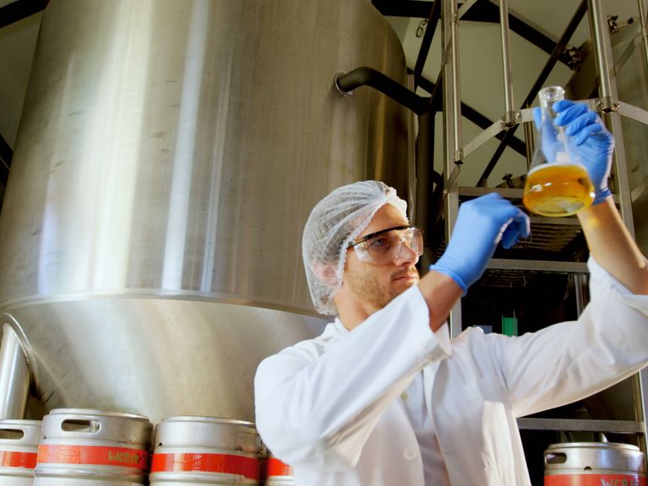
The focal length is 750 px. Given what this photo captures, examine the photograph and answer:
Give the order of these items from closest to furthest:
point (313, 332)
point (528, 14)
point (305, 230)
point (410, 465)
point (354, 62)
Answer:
point (410, 465) < point (305, 230) < point (313, 332) < point (354, 62) < point (528, 14)

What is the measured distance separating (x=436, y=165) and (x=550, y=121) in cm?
407

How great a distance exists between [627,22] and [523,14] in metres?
0.92

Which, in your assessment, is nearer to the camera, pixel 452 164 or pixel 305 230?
pixel 305 230

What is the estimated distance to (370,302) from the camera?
1.27 m

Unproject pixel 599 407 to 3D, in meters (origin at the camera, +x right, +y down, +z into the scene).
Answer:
(1.05, 0.63, 2.85)

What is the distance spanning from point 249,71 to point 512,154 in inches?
101

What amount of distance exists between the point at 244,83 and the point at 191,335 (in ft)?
2.95

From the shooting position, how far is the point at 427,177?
3310mm

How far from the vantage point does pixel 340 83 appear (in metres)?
2.82

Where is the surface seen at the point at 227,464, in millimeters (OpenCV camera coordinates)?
(-266, 609, 2078)

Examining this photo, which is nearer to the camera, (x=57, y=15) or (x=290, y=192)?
(x=290, y=192)

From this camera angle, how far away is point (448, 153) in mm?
2725

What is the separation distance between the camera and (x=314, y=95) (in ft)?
8.99

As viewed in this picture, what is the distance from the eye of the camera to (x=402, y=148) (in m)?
3.16

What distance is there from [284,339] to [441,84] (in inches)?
65.8

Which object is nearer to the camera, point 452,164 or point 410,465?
point 410,465

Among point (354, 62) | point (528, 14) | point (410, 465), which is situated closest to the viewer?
point (410, 465)

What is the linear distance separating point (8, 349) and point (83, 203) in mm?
560

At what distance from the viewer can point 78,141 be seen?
104 inches

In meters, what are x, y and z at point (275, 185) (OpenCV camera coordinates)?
(-0.16, -0.19, 2.54)

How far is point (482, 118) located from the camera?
4600 millimetres

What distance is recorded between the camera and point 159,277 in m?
2.37
